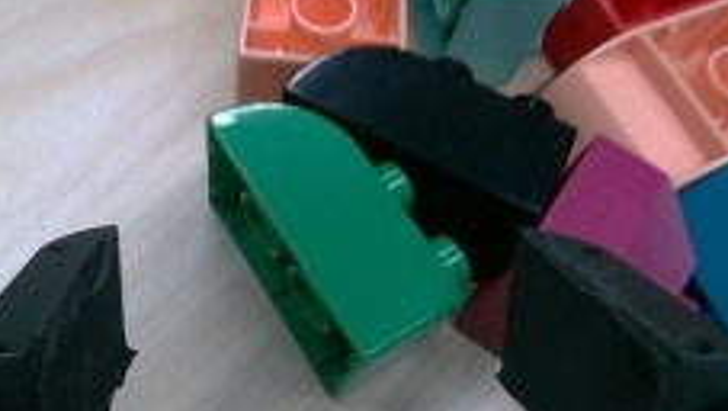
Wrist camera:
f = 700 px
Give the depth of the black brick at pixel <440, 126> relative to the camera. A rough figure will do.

5 inches

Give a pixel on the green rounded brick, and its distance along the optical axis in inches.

<325, 236>, 4 inches

